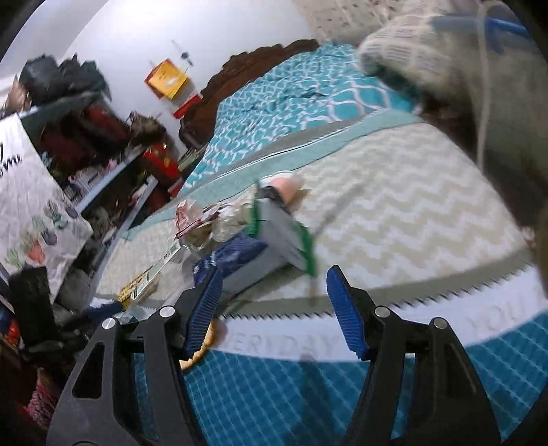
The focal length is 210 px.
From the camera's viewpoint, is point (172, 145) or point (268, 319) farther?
point (172, 145)

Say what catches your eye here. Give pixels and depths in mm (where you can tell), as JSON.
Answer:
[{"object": "wooden headboard", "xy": [253, 62], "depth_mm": 1695}, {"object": "blue pouch", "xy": [229, 257], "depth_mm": 211}, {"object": "cluttered shelf", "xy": [86, 137]}]

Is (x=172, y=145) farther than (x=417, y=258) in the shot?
Yes

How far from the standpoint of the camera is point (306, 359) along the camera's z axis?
0.469 feet

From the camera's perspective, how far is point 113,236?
117.1 cm

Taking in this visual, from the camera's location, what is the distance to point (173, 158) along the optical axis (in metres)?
2.09

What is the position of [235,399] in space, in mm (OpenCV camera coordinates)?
(-34, 161, 138)

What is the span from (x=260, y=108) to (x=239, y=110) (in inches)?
15.56

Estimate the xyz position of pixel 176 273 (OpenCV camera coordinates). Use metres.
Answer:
(-0.179, 0.097, 0.356)

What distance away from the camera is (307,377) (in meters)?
0.13

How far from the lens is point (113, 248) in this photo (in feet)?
3.62

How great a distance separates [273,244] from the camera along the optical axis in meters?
0.20

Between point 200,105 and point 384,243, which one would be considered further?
point 200,105

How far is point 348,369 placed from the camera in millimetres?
120

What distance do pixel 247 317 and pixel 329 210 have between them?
0.16 metres

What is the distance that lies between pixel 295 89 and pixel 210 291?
1330 millimetres

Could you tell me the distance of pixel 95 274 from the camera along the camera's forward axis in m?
0.90

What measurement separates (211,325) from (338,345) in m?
0.15
